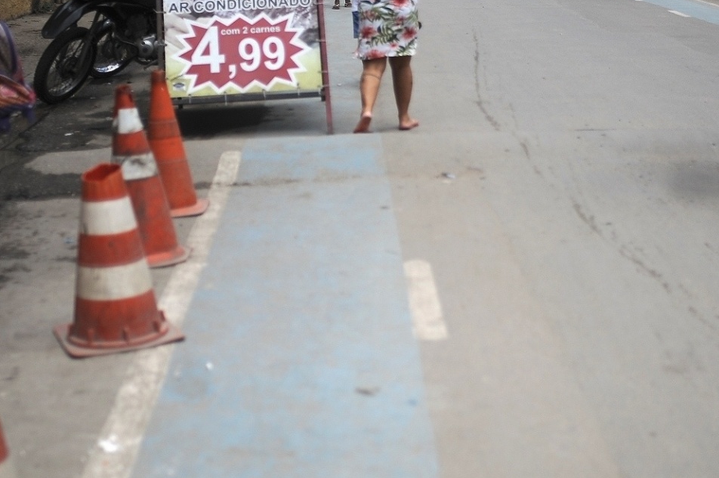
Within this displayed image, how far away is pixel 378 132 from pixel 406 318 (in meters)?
4.26

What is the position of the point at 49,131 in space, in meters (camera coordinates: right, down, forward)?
(-2.38, -0.82, 10.51)

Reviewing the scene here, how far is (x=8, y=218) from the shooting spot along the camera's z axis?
7660 millimetres

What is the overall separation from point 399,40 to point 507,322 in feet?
13.9

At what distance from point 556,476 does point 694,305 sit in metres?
1.88

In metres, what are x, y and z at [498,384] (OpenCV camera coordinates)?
(0.49, 0.52, 4.80)

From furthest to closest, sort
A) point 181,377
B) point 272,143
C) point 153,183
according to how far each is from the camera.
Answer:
point 272,143
point 153,183
point 181,377

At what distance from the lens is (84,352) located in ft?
17.1

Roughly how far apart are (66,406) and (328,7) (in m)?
15.9

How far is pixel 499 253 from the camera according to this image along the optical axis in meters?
6.46

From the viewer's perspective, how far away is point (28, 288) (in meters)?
6.21

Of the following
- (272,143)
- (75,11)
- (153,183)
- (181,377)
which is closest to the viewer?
(181,377)

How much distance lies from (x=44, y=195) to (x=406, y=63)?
275cm

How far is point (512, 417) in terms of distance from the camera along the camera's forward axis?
4.51m

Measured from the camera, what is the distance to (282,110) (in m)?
11.0

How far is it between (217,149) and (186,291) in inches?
136

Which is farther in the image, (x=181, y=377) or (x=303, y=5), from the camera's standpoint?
(x=303, y=5)

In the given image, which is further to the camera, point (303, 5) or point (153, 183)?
point (303, 5)

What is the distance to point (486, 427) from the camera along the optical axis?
14.5ft

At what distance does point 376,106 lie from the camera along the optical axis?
1087 cm

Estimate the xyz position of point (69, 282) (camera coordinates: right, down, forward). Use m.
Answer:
(-1.34, 0.20, 6.29)

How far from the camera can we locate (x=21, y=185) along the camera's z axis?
8553 mm
